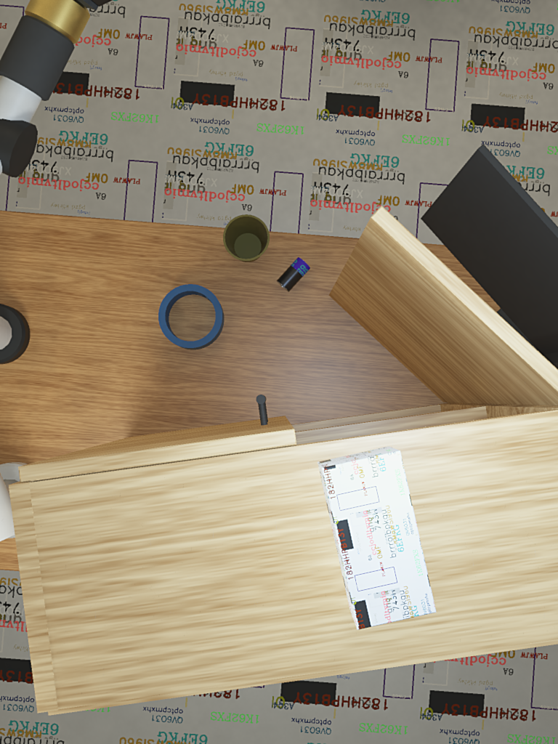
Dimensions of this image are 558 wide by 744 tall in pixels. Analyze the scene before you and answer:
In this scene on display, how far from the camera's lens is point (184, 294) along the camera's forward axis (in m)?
1.357

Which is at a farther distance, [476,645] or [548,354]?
[548,354]

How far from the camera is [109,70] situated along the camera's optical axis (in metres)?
2.233

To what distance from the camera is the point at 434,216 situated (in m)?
1.235

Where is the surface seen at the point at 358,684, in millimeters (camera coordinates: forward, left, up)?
(2191, -198, -777)

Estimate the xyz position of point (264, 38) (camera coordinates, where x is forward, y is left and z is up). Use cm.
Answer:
(223.8, 3.8, 84.8)

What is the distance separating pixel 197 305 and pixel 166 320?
0.217 ft

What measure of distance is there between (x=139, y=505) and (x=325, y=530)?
0.164 meters

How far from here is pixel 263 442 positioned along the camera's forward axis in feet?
2.539

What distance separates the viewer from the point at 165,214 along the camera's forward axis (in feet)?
7.293

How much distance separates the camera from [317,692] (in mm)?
2190

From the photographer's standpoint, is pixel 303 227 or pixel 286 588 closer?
pixel 286 588

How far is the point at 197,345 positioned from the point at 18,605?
3.897ft

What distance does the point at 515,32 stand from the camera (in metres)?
2.243

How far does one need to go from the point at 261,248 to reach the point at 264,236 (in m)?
0.036

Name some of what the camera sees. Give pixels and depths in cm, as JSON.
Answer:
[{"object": "box", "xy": [376, 537], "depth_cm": 70.2}, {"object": "battery", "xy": [293, 274], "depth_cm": 135.1}]

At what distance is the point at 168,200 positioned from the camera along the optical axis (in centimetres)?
222.4

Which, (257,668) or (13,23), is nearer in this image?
(257,668)
